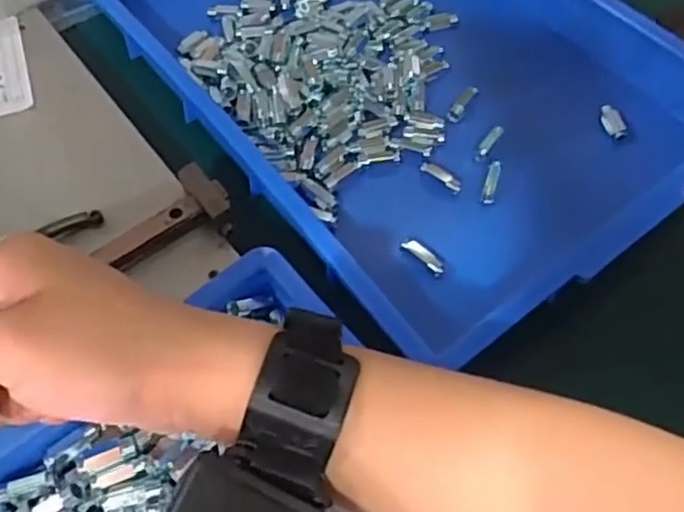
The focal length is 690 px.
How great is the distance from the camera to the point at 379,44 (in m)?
0.503

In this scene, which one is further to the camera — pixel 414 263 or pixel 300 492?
pixel 414 263

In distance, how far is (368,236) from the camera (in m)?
0.426

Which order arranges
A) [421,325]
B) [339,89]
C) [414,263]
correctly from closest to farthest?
1. [421,325]
2. [414,263]
3. [339,89]

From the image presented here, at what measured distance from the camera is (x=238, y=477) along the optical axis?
24.6cm

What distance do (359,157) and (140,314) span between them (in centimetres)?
23.2

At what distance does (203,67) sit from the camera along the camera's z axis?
48.1 centimetres

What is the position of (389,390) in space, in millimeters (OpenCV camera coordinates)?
(17, 49, 261)

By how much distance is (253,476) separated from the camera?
24.9 cm

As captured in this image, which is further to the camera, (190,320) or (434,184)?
(434,184)

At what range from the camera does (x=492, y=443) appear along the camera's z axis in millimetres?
255

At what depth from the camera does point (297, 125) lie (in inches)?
17.89

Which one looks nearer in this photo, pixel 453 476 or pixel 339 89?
pixel 453 476

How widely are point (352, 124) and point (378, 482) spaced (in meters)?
0.267

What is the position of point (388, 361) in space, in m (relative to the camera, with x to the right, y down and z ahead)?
(0.018, 0.040, 0.269)

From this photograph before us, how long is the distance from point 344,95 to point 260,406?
0.269 m

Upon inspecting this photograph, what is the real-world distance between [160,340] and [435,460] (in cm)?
10.8

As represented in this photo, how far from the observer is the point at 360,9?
0.519 metres

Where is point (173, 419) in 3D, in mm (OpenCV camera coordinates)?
(-64, 62, 266)

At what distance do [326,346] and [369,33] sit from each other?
313 millimetres

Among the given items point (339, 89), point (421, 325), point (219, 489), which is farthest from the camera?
point (339, 89)

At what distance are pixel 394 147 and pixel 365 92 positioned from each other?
5.2cm

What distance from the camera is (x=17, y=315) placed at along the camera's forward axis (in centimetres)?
23.8
